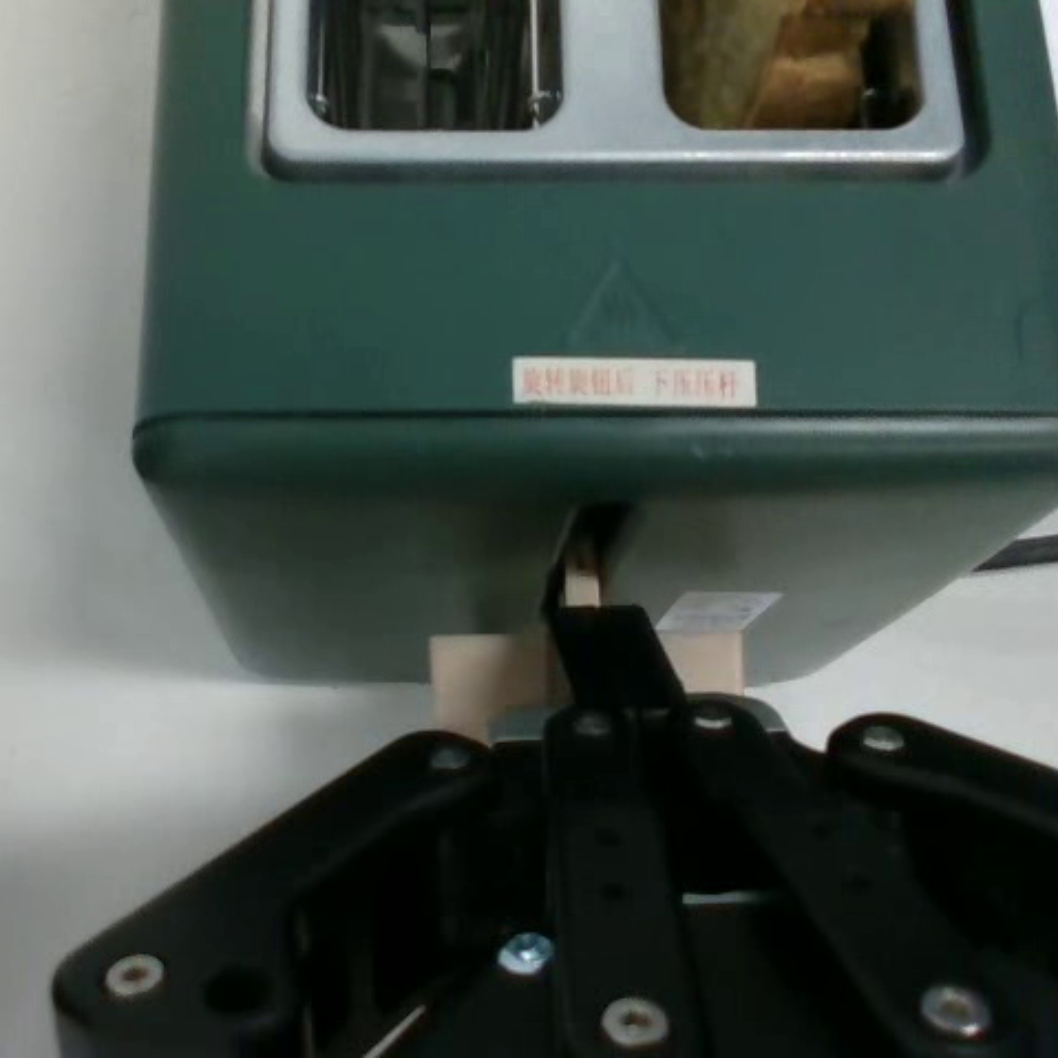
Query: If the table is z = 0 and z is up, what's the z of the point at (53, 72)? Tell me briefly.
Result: It's 0.0cm up.
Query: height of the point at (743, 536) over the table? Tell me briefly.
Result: It's 13.1cm up.
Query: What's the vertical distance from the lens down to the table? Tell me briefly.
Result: It's 31.0cm up.
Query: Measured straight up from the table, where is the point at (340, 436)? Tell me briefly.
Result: It's 15.6cm up.
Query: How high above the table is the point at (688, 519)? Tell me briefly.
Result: Its height is 14.0cm.
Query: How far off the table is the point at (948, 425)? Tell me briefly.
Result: Its height is 15.5cm.
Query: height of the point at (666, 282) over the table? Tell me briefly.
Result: Its height is 15.9cm.
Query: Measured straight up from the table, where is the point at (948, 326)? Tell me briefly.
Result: Its height is 15.7cm.
